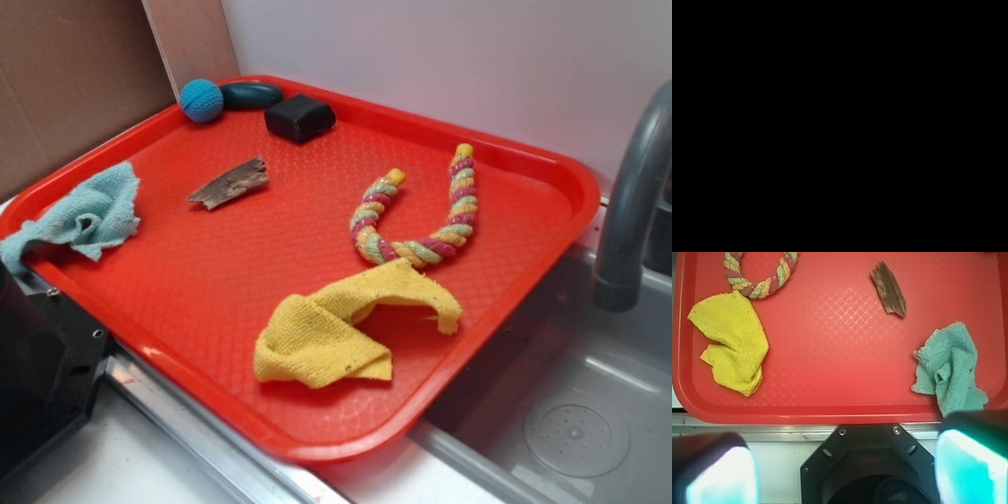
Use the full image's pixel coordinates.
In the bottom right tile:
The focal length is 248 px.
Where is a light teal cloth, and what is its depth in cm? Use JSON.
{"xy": [947, 366], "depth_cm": 27.7}
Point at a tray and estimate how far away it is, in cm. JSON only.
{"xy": [840, 350], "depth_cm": 28.4}
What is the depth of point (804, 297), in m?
0.287
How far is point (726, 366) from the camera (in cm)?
27.2
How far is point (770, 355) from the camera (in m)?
0.281
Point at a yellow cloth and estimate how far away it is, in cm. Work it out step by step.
Position in the image: (735, 338)
Edges: (715, 295), (749, 396)
Size in pixels = sqrt((749 - 715)^2 + (396 - 295)^2) = 107 px
Real size ≈ 12.1 cm
Depth = focal length * real size / size in pixels = 248 * 12.1 / 107 = 28.0 cm
